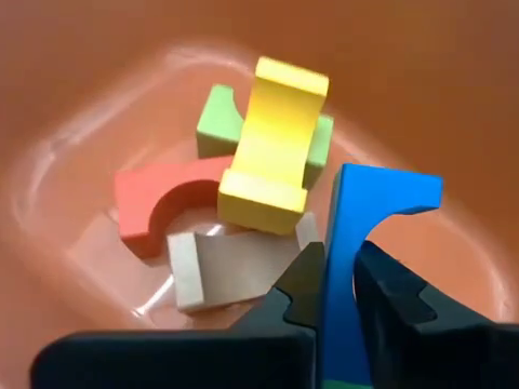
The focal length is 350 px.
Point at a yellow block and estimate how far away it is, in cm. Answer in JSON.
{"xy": [263, 195], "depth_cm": 12.1}
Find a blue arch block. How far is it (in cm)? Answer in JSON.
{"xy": [378, 192], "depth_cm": 9.3}
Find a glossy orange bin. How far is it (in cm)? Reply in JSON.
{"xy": [489, 88], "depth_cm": 14.3}
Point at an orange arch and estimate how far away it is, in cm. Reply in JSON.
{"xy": [160, 189], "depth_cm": 14.0}
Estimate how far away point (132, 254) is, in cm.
15.4
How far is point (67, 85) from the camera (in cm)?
15.6
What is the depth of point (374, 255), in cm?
9.3
